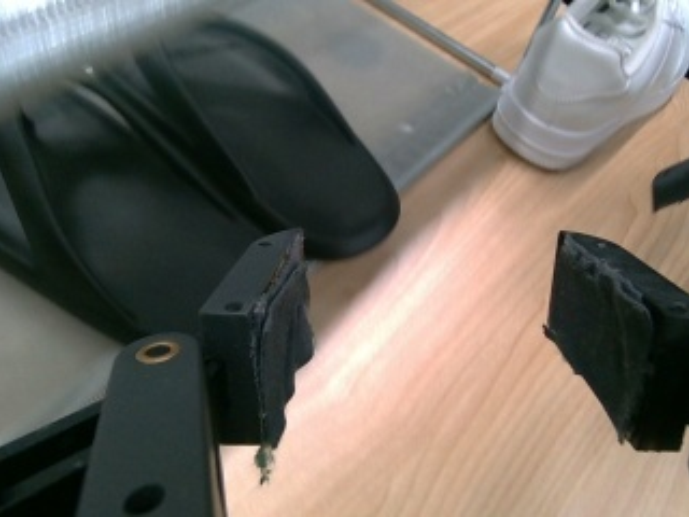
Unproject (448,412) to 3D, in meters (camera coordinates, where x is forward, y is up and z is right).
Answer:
(0.263, -0.088, 0.060)

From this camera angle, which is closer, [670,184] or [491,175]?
[670,184]

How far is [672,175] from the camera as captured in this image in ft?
0.80

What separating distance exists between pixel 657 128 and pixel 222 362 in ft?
1.54

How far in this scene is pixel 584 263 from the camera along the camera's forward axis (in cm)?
8.9

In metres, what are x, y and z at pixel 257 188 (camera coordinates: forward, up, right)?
(0.287, 0.042, -0.052)

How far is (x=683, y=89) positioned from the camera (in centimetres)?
43.7

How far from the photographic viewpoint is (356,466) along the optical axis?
0.24 m

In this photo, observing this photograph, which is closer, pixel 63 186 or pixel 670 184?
pixel 670 184

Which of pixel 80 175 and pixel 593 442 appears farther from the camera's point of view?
pixel 80 175

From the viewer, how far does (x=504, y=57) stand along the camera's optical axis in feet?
1.42

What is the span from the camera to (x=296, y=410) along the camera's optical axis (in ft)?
0.85

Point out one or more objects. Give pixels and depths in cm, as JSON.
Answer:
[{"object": "black shoes", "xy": [175, 184], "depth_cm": 28.4}]

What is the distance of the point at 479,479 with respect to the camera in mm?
246

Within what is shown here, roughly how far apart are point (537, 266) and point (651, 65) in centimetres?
16.7

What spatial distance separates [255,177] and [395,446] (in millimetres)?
177

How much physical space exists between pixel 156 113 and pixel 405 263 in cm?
18.0

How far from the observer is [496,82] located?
1.344 feet
